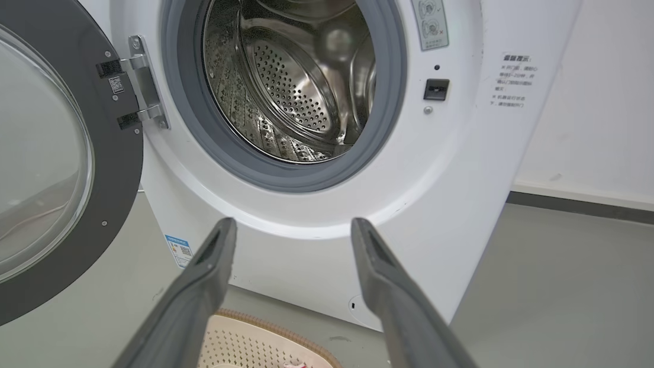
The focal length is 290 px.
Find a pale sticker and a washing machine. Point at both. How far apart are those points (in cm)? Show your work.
Pale sticker: pixel (515, 78), depth ≈ 26.2 cm
Washing machine: pixel (296, 116), depth ≈ 78.9 cm
Difference in the image plane ≈ 22.7 cm
Depth difference = 78.9 − 26.2 = 52.7 cm
Distance = √(difference in the image plane² + depth difference²) = √(22.7² + 52.7²) = 57.4 cm
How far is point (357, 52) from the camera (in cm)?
65.7
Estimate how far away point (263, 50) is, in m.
0.74
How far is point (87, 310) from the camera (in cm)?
71.5
